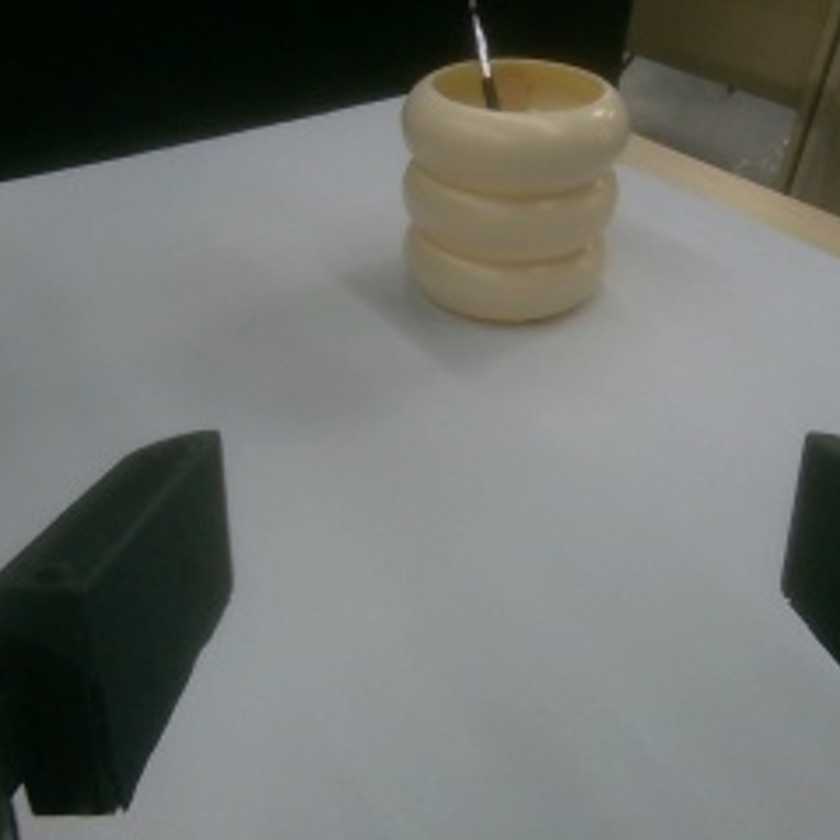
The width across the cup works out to 3.8 inches.
